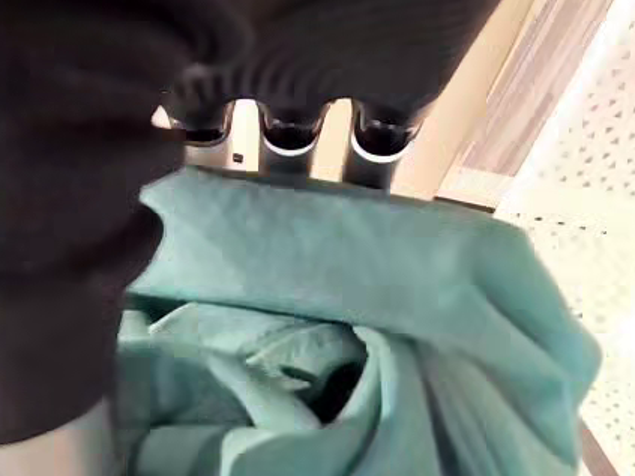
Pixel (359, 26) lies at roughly 6 centimeters from the camera.
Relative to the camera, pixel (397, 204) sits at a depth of 11 centimeters.
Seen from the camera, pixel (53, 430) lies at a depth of 6 centimeters.
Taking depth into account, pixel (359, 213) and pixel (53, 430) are 7 centimeters apart.
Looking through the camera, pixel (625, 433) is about 31 centimeters away.
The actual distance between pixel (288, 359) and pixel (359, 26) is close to 6 centimeters.
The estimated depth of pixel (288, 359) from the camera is 9 centimeters.
